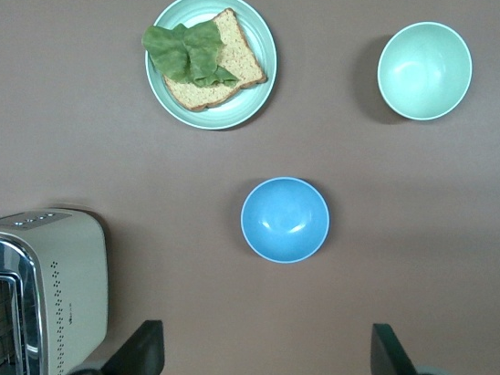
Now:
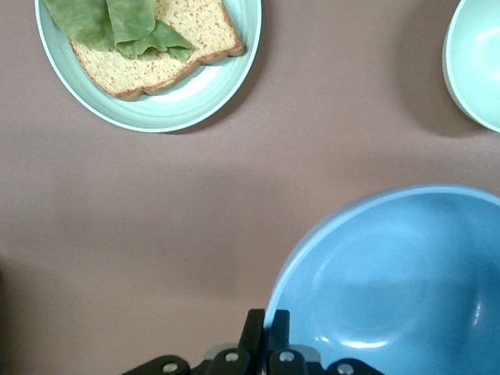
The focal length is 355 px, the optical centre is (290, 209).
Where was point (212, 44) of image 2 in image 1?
[248, 77]
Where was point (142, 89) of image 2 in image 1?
[207, 104]
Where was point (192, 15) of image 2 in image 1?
[237, 61]
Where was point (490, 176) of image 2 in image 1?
[413, 146]
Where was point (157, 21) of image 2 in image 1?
[217, 66]
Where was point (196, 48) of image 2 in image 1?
[239, 80]
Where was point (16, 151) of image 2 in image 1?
[123, 146]
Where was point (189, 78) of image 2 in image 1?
[234, 96]
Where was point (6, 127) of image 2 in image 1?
[117, 132]
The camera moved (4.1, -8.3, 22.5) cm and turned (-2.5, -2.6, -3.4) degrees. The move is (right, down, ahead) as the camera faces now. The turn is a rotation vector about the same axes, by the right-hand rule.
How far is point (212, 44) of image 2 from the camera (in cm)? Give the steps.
Match in image 1: (248, 77)
Lens distortion: small
With the camera's turn undone = (248, 77) rotated by (2.5, 2.6, 3.4) degrees = (272, 58)
Parallax in x = 272 − 212 = 60 px
Pixels from centre = 272 − 290 = -18 px
Depth = (focal length × move right − pixels from centre × move ahead) ÷ parallax = (355 × 4.1 − (-18) × 22.5) ÷ 60 = (1455.5 − (-405)) ÷ 60 = 1860.5 ÷ 60 = 31.0 cm
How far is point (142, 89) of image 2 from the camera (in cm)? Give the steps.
Match in image 1: (207, 104)
Lens distortion: small
With the camera's turn undone = (207, 104) rotated by (2.5, 2.6, 3.4) degrees = (230, 84)
Parallax in x = 230 − 142 = 88 px
Pixels from centre = 230 − 290 = -60 px
Depth = (focal length × move right − pixels from centre × move ahead) ÷ parallax = (355 × 4.1 − (-60) × 22.5) ÷ 88 = (1455.5 − (-1350)) ÷ 88 = 2805.5 ÷ 88 = 31.9 cm
